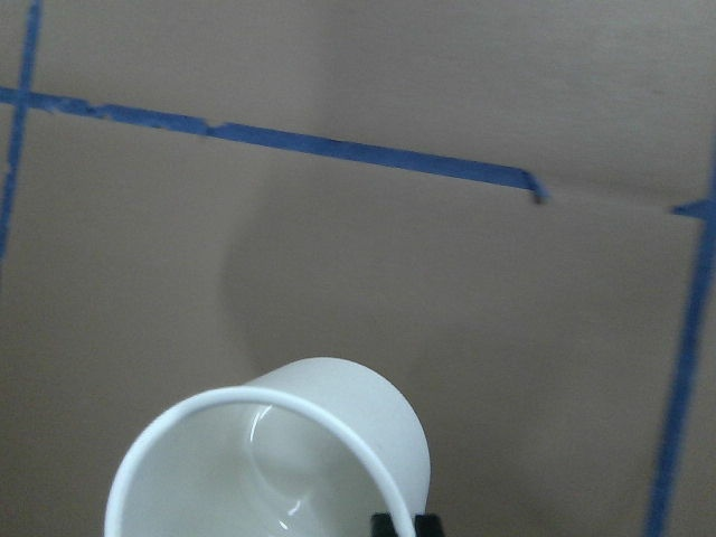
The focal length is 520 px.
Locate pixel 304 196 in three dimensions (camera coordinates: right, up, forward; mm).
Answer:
(-30, 39, 287)

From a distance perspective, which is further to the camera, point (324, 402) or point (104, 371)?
point (104, 371)

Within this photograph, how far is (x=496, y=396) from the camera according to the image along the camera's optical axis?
267 mm

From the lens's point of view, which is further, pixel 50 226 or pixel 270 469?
pixel 50 226

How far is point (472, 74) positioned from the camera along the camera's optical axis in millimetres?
270

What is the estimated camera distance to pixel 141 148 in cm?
30.5

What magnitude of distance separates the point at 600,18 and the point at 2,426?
1.367 ft

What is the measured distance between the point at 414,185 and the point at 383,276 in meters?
0.05

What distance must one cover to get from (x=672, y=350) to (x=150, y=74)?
1.051 feet

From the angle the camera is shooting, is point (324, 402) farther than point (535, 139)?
No

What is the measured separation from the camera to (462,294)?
271mm

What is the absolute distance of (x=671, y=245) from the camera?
252 millimetres

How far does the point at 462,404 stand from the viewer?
0.27 meters

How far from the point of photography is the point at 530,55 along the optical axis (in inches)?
10.40

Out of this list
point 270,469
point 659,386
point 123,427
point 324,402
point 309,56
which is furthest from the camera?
point 123,427

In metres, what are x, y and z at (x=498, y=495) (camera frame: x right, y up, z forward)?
(0.072, -0.118, 0.267)

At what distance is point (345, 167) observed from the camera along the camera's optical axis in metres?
0.28

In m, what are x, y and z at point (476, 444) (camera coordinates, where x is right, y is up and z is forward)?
(0.061, -0.093, 0.269)

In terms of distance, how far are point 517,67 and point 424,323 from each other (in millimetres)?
141

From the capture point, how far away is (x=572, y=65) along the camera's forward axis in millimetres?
260

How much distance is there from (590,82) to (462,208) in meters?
0.09

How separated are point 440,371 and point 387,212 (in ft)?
0.29

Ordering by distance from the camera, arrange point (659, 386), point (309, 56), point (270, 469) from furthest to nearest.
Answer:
point (309, 56) > point (659, 386) > point (270, 469)
